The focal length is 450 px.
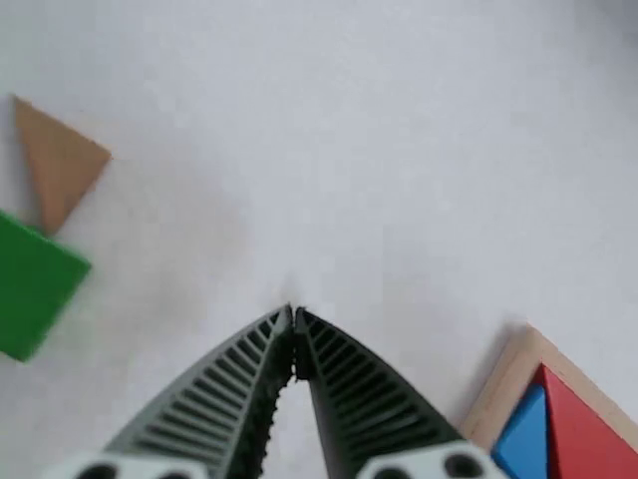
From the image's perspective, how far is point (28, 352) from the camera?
13.5cm

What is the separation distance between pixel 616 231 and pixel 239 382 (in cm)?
20.3

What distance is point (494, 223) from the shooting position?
19.9 cm

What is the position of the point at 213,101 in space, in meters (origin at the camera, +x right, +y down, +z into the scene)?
(-0.040, -0.053, 0.172)

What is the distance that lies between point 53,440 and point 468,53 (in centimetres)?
22.3

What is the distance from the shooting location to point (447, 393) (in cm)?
18.0

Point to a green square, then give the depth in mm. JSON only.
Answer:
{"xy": [30, 284], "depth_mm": 138}

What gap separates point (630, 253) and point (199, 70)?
0.21 m

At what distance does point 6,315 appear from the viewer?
0.14 meters

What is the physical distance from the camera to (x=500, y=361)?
7.40 inches

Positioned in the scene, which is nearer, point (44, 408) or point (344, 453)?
point (344, 453)

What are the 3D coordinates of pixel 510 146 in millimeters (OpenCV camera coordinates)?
(88, -43, 208)

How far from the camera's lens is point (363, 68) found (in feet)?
0.63

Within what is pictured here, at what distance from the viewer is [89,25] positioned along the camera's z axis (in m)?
0.16

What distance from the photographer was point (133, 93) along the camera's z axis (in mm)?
164

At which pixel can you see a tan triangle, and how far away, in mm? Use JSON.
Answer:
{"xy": [59, 170], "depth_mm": 147}

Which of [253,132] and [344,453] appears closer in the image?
[344,453]

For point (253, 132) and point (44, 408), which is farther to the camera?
point (253, 132)

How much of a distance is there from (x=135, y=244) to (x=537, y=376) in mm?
165
